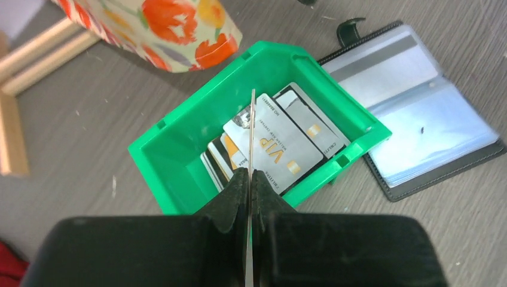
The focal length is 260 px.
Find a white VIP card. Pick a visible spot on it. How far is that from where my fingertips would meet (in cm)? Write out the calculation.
Where the fingertips would meet: pixel (249, 176), depth ≈ 14.9 cm
White VIP card: pixel (330, 143), depth ≈ 22.6 cm
Forward = object depth − fingertip depth = 22.6 − 14.9 = 7.7 cm
Right of the fingertips ≈ 7.0 cm
Down from the fingertips ≈ -1.9 cm
Distance = √(forward² + right² + down²) = √(7.7² + 7.0² + (-1.9)²) = 10.6 cm
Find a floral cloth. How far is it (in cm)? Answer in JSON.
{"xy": [182, 33], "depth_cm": 17.7}
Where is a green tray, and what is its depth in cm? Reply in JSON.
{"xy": [273, 65], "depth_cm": 23.2}
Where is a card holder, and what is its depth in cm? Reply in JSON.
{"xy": [386, 97], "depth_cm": 24.0}
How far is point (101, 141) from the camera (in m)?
0.318
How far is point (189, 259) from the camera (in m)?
0.032
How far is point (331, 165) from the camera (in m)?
0.169
